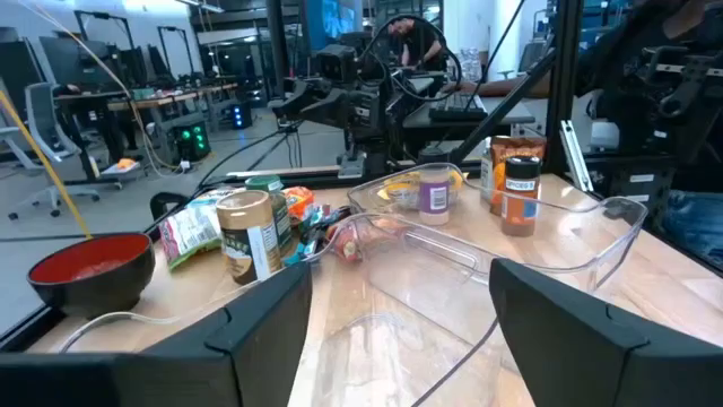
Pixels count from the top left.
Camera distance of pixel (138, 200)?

Close to 3328 millimetres.

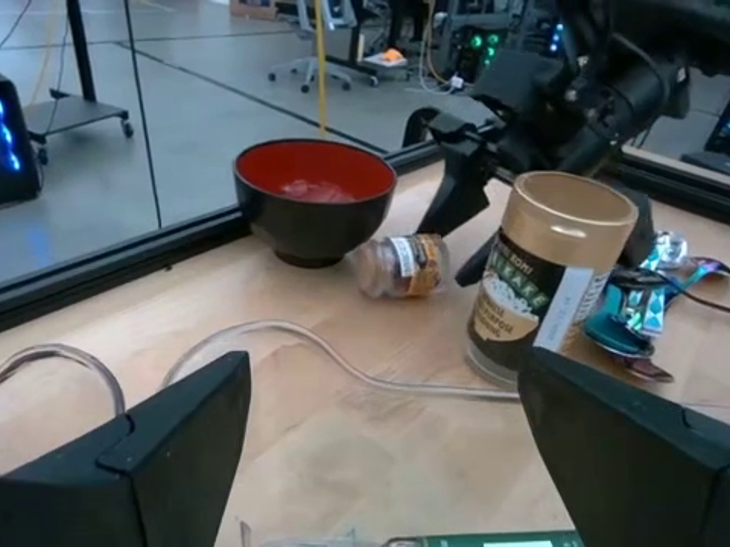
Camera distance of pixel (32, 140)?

Close to 2253 millimetres.

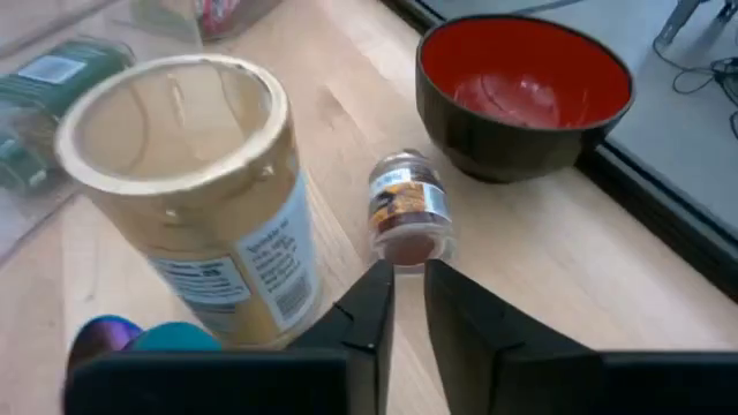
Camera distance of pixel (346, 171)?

Close to 250 millimetres.

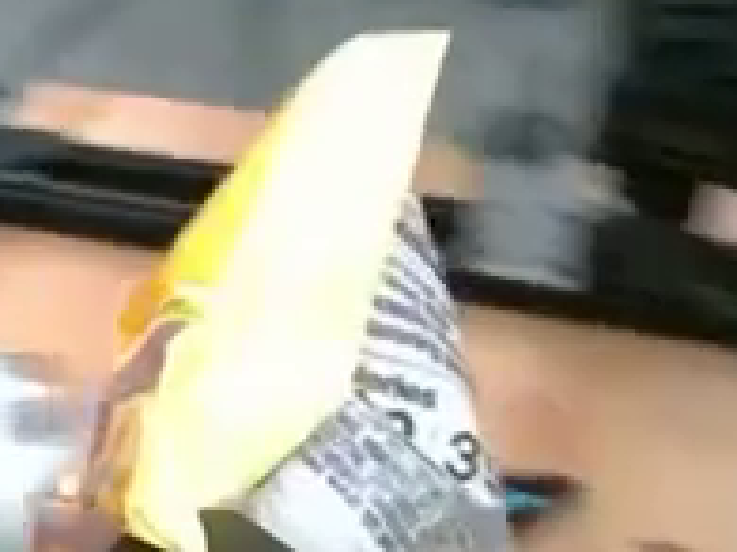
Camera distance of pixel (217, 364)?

Close to 118 millimetres.

